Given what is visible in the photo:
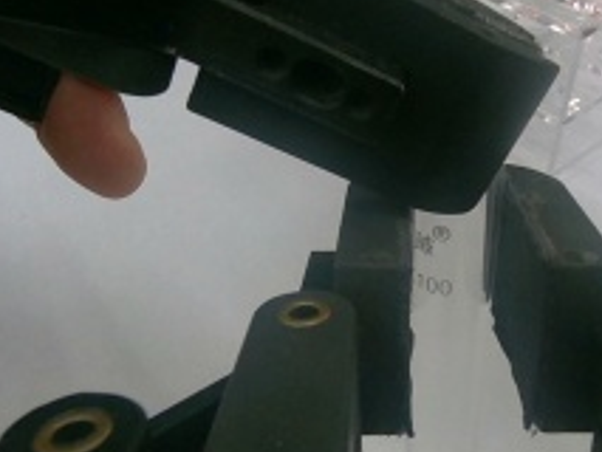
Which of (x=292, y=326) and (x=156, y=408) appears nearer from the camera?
(x=292, y=326)

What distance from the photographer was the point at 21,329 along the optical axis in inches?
8.62

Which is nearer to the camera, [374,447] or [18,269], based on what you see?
[374,447]

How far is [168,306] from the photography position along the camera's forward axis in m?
0.220

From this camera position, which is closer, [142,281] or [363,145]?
[363,145]

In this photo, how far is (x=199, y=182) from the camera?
0.267 metres

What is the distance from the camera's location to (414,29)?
8.7 cm

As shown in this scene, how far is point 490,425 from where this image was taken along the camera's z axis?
175mm

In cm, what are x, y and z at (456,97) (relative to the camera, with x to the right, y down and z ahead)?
(2.4, -2.0, 9.1)

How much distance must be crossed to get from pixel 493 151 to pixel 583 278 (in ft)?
0.100

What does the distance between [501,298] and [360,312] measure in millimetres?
27

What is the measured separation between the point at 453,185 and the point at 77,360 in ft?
0.501

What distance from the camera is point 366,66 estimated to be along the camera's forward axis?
0.292 ft

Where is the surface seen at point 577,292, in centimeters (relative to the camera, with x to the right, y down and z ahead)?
(3.4, 0.8, 7.2)

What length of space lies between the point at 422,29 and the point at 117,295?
0.168 m

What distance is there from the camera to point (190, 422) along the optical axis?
0.069 m

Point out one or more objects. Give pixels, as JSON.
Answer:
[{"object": "clear glass tube", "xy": [439, 382]}]

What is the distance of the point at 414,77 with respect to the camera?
0.301ft
